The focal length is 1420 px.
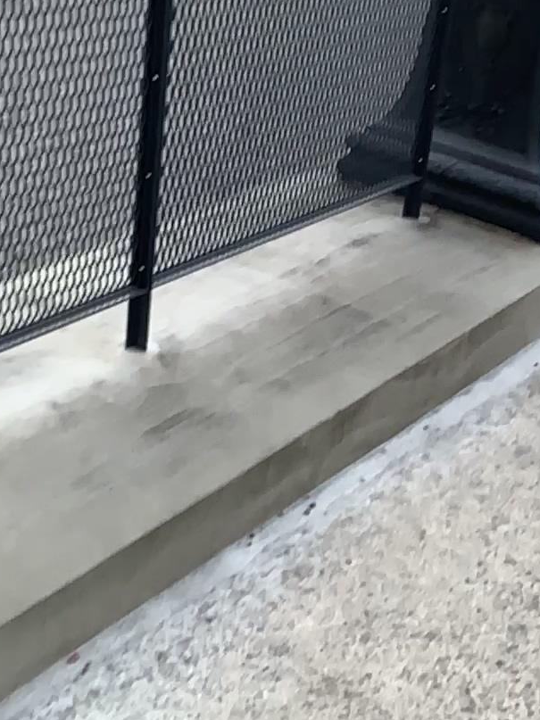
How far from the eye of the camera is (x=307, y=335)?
298 centimetres

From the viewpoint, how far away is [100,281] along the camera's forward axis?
2.72m

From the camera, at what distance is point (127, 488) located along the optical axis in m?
2.40

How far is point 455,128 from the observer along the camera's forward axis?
142 inches

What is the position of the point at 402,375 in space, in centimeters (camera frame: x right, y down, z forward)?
(27, 3, 294)

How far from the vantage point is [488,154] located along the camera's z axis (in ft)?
11.7

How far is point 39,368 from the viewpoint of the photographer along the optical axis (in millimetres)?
2694

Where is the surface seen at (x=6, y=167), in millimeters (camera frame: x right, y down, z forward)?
(-445, -325, 2383)

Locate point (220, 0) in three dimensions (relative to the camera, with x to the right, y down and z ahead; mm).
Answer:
(-95, -696, 2706)

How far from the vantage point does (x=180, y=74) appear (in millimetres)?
2682

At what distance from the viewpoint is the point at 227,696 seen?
2.17m

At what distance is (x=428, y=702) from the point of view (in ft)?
7.23
